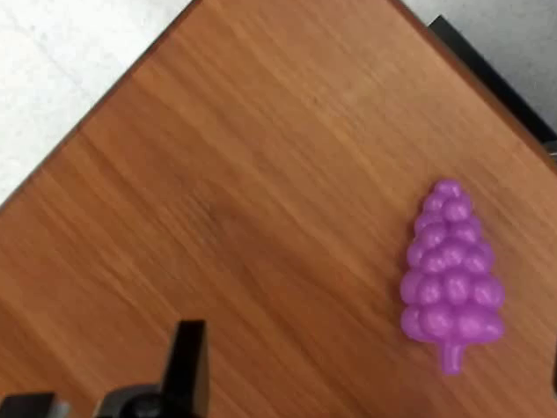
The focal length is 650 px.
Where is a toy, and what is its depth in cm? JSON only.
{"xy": [450, 285], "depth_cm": 26.6}
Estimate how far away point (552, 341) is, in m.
0.30
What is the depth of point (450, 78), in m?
0.30
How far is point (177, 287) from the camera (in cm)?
32.1
